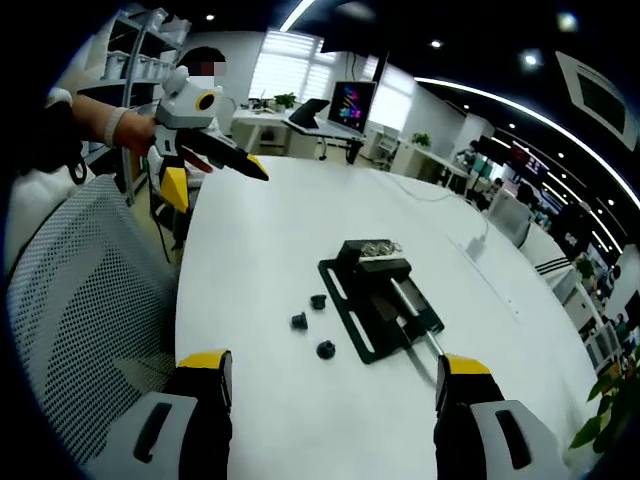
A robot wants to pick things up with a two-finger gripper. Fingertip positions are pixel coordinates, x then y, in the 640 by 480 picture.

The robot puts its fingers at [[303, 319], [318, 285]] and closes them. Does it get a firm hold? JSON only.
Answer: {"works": false, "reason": "blocked"}

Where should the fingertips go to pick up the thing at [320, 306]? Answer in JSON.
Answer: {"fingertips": [[316, 317], [317, 292]]}

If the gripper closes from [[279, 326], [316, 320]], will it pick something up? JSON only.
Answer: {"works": true}

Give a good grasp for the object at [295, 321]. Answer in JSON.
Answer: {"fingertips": [[281, 318], [316, 329]]}

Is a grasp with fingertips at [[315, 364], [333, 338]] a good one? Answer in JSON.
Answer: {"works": true}

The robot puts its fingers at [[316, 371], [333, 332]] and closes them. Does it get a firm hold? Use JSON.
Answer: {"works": true}

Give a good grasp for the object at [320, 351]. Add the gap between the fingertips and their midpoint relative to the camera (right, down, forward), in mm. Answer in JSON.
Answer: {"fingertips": [[317, 364], [333, 338]], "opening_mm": 35, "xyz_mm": [-4, 95, 195]}

